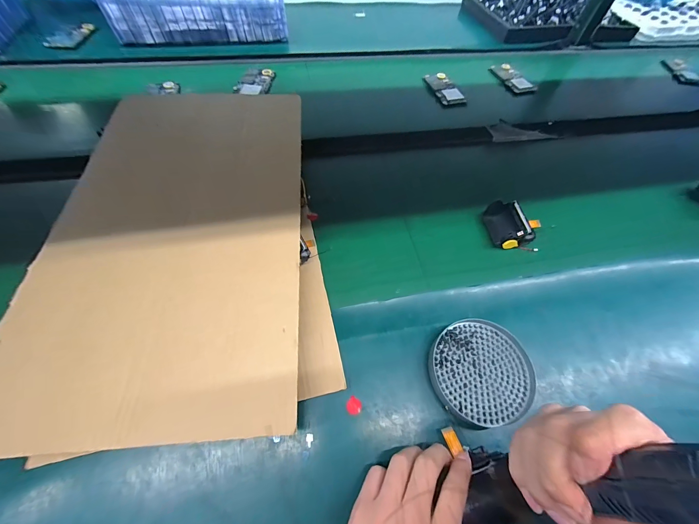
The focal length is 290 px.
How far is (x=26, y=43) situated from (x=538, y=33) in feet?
3.99

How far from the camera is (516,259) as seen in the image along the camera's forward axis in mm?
430

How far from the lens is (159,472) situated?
0.902ft

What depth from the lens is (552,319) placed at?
0.38 metres

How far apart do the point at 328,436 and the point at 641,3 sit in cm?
156.0

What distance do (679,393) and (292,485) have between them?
0.45 metres

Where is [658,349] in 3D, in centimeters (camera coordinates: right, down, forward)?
(39.2, 11.1, 37.2)

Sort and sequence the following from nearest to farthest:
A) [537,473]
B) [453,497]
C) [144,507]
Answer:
[537,473] < [453,497] < [144,507]

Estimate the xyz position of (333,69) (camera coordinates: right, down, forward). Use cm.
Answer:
(-3.7, -45.7, 69.7)

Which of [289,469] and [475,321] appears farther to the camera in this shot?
[475,321]

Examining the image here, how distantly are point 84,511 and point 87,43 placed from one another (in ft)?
2.80

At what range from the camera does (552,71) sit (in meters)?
0.86

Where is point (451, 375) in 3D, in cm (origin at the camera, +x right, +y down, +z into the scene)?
(11.5, 12.8, 33.2)

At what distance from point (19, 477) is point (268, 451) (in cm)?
22.5

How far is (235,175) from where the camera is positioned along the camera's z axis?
52.3 cm

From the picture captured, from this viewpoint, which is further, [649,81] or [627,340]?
[649,81]

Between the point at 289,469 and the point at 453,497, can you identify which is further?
the point at 289,469

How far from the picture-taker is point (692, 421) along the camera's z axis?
0.33 m

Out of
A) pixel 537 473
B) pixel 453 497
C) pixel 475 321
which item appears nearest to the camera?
pixel 537 473

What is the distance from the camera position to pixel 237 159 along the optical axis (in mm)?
522

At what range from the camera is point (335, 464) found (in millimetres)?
291

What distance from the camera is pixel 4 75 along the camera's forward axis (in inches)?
21.71

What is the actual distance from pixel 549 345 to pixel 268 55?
0.80 m
